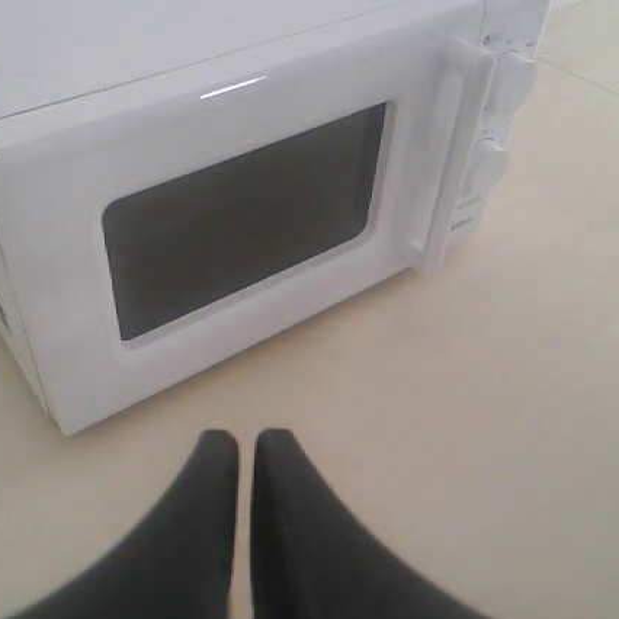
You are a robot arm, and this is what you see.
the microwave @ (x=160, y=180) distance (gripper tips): 307 mm
